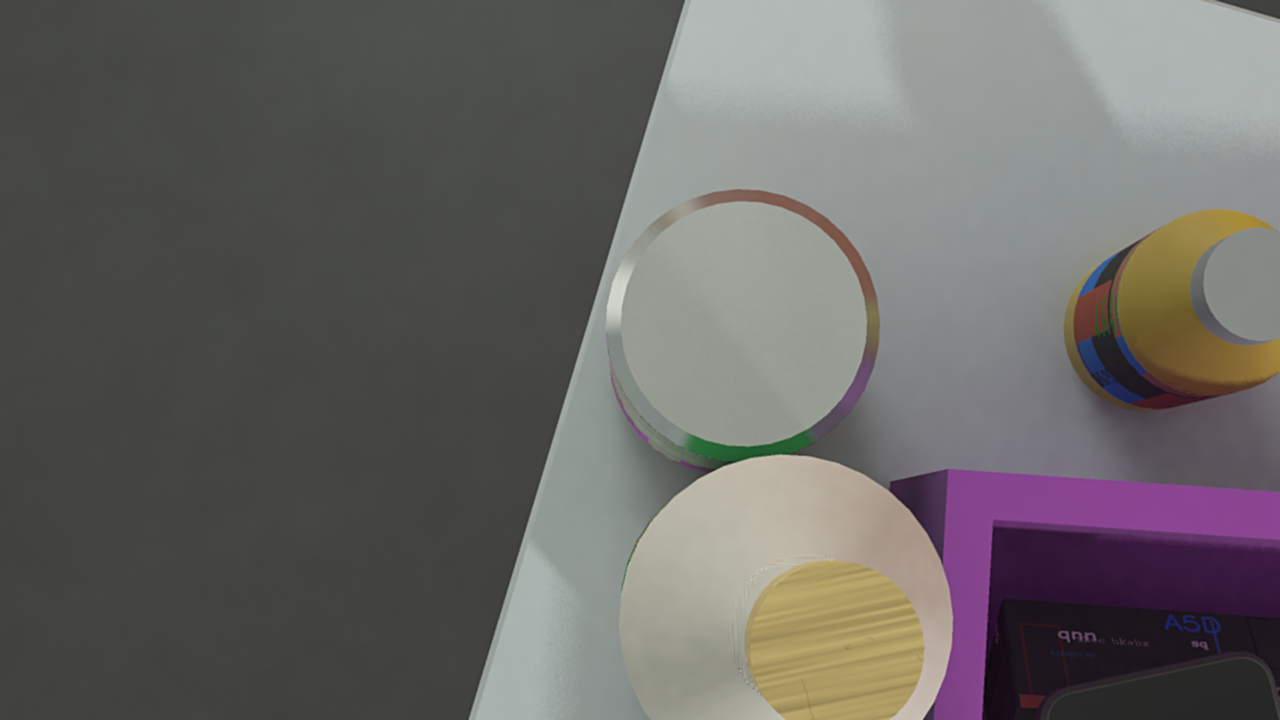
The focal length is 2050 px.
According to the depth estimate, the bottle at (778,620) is 352 millimeters from the camera.
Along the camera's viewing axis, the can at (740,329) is 549 millimeters out.
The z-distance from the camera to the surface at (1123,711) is 574 millimeters.
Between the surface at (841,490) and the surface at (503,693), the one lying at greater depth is the surface at (503,693).
